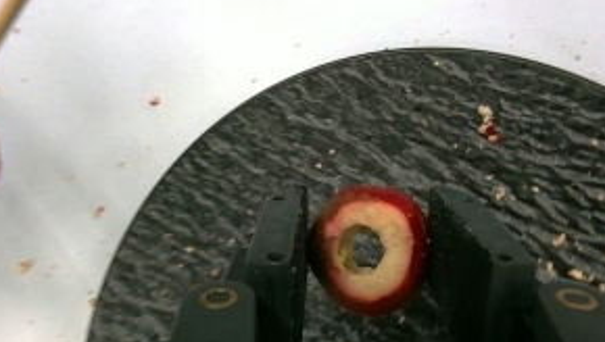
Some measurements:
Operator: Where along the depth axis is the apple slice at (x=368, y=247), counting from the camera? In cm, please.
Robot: Roughly 10.4 cm.
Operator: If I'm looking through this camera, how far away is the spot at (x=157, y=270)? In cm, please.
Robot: Roughly 16.1 cm.
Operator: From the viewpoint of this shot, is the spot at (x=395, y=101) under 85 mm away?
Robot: No
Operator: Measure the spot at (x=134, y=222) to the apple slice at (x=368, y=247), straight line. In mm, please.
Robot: I'd say 96 mm.
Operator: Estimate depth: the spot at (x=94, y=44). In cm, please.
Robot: It's 23.3 cm away.
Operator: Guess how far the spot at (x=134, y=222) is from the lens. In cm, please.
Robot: Somewhere near 16.5 cm.
